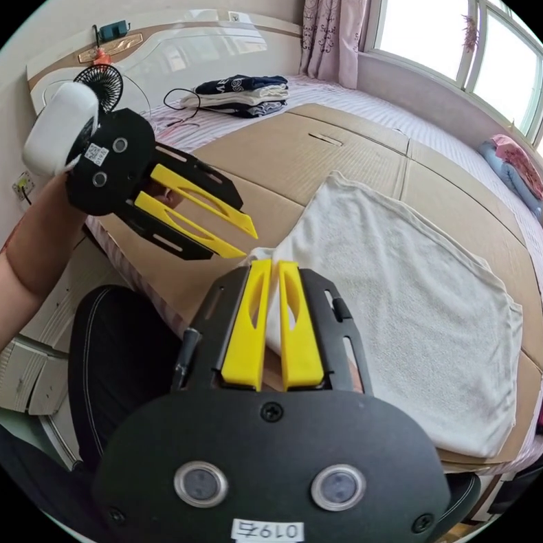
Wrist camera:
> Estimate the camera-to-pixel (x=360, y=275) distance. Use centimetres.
Roughly 31.1 cm
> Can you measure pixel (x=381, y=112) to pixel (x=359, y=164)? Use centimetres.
Roughly 119.6 cm
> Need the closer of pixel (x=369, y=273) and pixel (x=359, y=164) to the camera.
Pixel (x=369, y=273)
